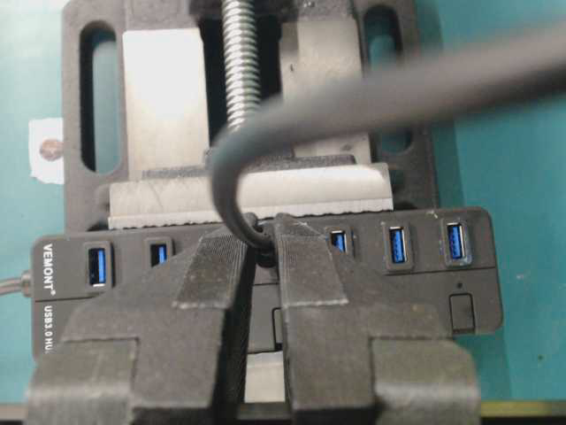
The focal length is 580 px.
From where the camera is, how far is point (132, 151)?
0.752ft

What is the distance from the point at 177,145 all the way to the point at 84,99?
0.06 m

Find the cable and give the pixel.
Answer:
(370, 97)

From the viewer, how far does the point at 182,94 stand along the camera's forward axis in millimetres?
234

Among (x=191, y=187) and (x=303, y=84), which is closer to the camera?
(x=191, y=187)

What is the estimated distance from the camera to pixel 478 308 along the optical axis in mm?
199

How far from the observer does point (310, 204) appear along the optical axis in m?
0.20

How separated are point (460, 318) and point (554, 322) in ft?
0.27

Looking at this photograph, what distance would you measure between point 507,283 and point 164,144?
0.16m

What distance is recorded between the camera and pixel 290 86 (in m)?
0.24

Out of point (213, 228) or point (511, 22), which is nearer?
point (213, 228)

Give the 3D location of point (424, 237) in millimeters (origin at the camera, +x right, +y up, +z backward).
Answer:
(51, -6, -203)

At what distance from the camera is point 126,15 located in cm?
24.1

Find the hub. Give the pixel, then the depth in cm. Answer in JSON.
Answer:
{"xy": [416, 282], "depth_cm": 20.1}

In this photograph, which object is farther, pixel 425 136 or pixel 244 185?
pixel 425 136

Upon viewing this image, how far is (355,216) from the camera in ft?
0.67

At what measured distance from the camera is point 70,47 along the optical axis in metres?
0.26

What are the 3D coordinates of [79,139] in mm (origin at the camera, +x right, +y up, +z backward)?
(-88, 35, -251)

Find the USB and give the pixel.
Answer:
[263, 238]

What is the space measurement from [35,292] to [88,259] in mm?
21
